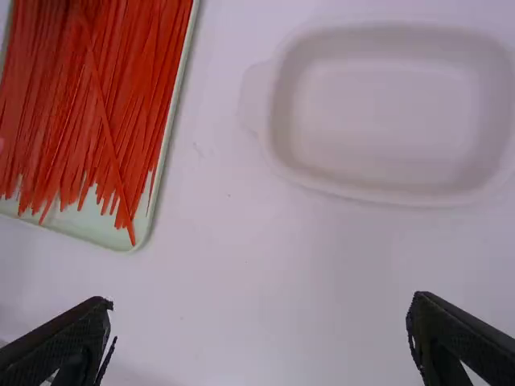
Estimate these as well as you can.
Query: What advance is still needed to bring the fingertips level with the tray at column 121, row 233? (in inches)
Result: Moving straight along its axis, the tool tip reaches the level of the tray at column 121, row 233 after 9 in.
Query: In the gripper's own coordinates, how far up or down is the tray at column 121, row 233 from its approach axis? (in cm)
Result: The up/down offset of the tray at column 121, row 233 from the tool axis, in the gripper's own frame, is 12 cm down.
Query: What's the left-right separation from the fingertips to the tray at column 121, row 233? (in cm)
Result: Seen from the wrist camera, the tray at column 121, row 233 is offset from the fingertips by 15 cm left.
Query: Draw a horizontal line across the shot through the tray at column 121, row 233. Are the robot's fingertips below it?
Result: Yes.
